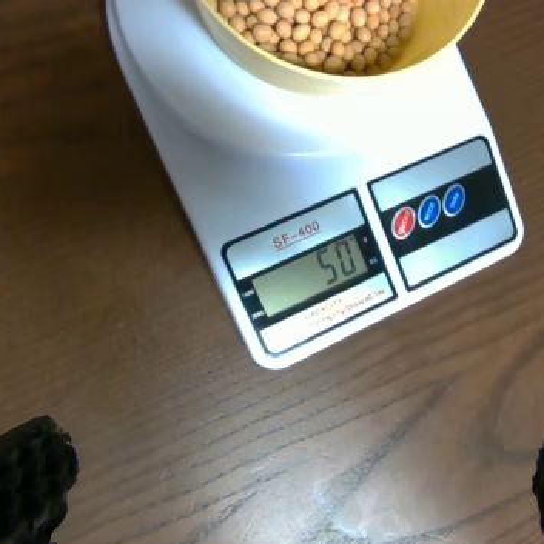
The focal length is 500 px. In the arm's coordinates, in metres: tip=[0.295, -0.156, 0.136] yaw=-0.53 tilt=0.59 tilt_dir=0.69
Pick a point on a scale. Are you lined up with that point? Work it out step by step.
Scale: pixel (345, 191)
Where the gripper would land: (240, 376)
Gap right in the image ≈ 0.043 m
Gap up in the image ≈ 0.084 m
Image right, in the arm's axes = (cos(yaw), sin(yaw)) = (cos(-0.53), sin(-0.53)) = (0.863, -0.506)
Image up, in the arm's axes = (-sin(yaw), cos(yaw)) = (0.506, 0.863)
Move = gap right × image right + gap up × image up = 0.043 × (0.863, -0.506) + 0.084 × (0.506, 0.863) = (0.080, 0.051) m
New position = tip + move = (0.295, -0.156) + (0.080, 0.051) = (0.375, -0.105) m
Distance to move = √(0.080² + 0.051²) = 0.095 m
Lined up (within 0.02 m)? 0.095 ≥ 0.02, so no
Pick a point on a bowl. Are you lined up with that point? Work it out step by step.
Bowl: pixel (427, 43)
Where the gripper would land: (240, 376)
Gap right in the image ≈ 0.059 m
Gap up in the image ≈ 0.129 m
Image right, in the arm's axes = (cos(yaw), sin(yaw)) = (cos(-0.53), sin(-0.53)) = (0.863, -0.506)
Image up, in the arm's axes = (-sin(yaw), cos(yaw)) = (0.506, 0.863)
Move = gap right × image right + gap up × image up = 0.059 × (0.863, -0.506) + 0.129 × (0.506, 0.863) = (0.116, 0.081) m
New position = tip + move = (0.295, -0.156) + (0.116, 0.081) = (0.411, -0.075) m
Distance to move = √(0.116² + 0.081²) = 0.141 m
Lined up (within 0.02 m)? 0.141 ≥ 0.02, so no
